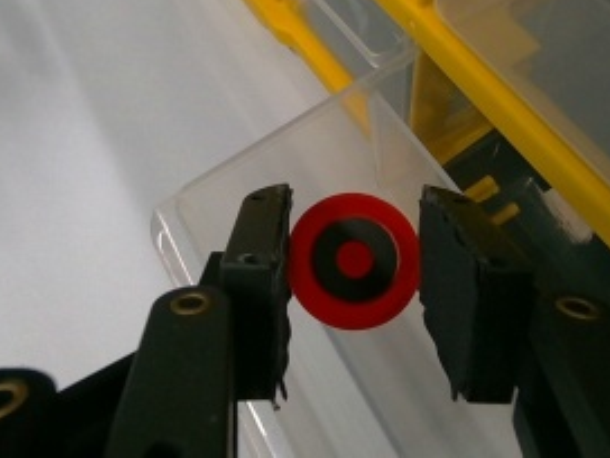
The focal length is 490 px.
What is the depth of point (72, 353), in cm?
23.6
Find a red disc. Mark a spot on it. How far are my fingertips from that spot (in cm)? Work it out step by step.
Where the fingertips would meet: at (344, 225), depth ≈ 11.2 cm
Red disc: at (342, 313), depth ≈ 8.4 cm
Ahead = object depth − fingertip depth = 8.4 − 11.2 = -2.8 cm
Right of the fingertips ≈ -0.3 cm
Down from the fingertips ≈ 1.3 cm
Straight-line distance = √(ahead² + right² + down²) = √((-2.8)² + (-0.3)² + 1.3²) = 3.1 cm
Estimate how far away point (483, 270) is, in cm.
7.0
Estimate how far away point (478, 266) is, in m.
0.072
